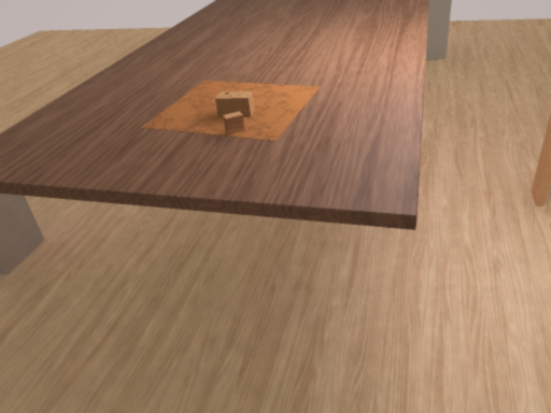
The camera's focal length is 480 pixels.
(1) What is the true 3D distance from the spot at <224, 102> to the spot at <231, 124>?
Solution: 9.5 centimeters
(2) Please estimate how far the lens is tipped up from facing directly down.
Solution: 56°
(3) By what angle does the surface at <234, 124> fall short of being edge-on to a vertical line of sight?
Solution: 0°
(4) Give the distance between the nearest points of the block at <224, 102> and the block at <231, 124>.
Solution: 5.1 centimeters
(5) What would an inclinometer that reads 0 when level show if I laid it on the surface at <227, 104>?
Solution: 90°
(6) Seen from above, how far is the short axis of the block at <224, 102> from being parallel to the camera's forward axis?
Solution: 11°
